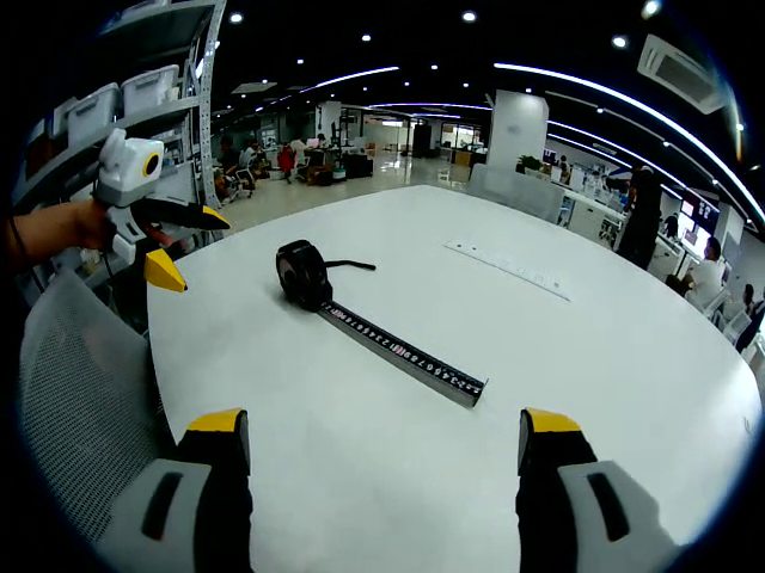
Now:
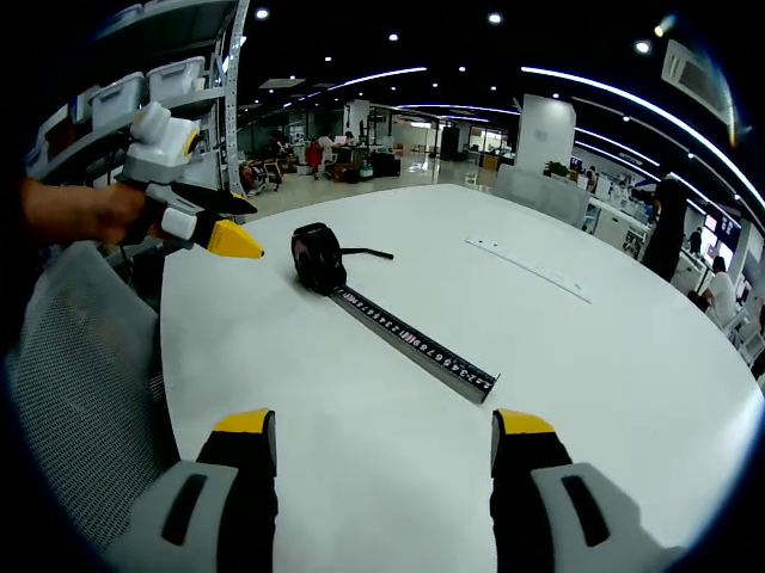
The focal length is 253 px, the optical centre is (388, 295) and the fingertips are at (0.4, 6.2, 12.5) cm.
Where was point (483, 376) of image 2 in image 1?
[472, 381]
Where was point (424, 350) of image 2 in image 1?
[415, 361]
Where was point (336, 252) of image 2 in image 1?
[321, 270]
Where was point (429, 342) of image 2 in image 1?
[419, 353]
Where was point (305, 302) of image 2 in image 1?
[292, 319]
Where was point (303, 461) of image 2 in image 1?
[294, 467]
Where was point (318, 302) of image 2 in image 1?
[306, 318]
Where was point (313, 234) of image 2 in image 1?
[298, 253]
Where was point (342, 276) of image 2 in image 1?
[328, 292]
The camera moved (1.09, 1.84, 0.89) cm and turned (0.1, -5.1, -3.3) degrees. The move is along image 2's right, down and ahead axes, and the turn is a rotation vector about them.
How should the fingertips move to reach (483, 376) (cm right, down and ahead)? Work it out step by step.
Match in image 1: (472, 381)
Lens distortion: too large to triangulate
Depth by eye ≈ 22.3 cm
Right of the camera ≈ 9.2 cm
Down from the camera ≈ 7.8 cm
Offset = (right, down, depth) - fingertips = (9.2, 7.8, 22.3) - (0.4, 6.2, 12.5) = (8.8, 1.6, 9.8) cm
Between the fingers? no
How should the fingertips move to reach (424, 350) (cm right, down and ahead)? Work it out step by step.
Match in image 1: (415, 361)
Lens distortion: too large to triangulate
Depth by eye ≈ 25.4 cm
Right of the camera ≈ 3.8 cm
Down from the camera ≈ 5.7 cm
Offset = (right, down, depth) - fingertips = (3.8, 5.7, 25.4) - (0.4, 6.2, 12.5) = (3.4, -0.5, 12.9) cm
Between the fingers? no
